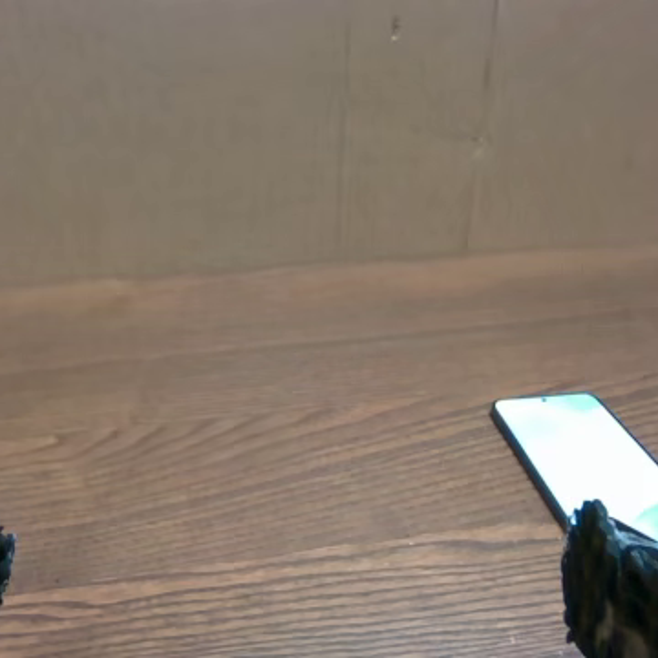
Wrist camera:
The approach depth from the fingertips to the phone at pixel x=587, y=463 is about 0.211 m.
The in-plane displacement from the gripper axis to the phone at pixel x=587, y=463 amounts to 0.175 m right and 0.154 m down.
